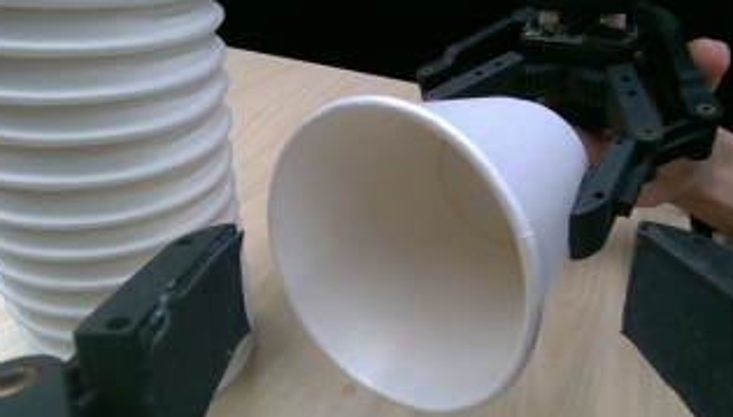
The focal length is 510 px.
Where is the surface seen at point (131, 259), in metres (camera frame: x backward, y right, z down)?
(-0.164, -0.076, 0.017)

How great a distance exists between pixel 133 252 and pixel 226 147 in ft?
0.17

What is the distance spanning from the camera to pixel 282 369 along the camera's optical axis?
227 mm

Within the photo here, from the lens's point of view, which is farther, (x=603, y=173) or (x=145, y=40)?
(x=603, y=173)

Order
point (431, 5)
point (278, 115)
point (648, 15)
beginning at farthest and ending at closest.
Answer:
point (431, 5) → point (278, 115) → point (648, 15)

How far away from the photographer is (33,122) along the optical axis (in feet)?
0.44

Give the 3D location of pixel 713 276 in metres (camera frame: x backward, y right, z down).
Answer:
(-0.063, 0.045, 0.009)

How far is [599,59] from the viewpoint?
0.20 m

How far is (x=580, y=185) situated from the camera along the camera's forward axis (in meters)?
0.16

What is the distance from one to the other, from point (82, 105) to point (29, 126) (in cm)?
1.5

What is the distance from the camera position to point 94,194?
149mm

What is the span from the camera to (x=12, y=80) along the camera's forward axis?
12.9 centimetres

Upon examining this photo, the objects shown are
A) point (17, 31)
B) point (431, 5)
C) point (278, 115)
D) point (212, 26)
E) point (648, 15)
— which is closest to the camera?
point (17, 31)

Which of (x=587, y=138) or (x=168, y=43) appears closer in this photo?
(x=168, y=43)

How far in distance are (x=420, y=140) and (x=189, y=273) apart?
0.316ft

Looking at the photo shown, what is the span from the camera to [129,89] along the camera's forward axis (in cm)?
13.7

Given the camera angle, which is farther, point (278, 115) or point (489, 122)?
point (278, 115)

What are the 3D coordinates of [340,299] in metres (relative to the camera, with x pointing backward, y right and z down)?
(-0.161, -0.008, 0.029)

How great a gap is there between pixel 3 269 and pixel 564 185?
176 millimetres

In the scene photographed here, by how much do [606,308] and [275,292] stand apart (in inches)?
7.08

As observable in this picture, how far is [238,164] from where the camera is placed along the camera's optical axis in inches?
15.25

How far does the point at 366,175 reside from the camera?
0.16 meters

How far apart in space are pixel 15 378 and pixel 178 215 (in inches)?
4.34
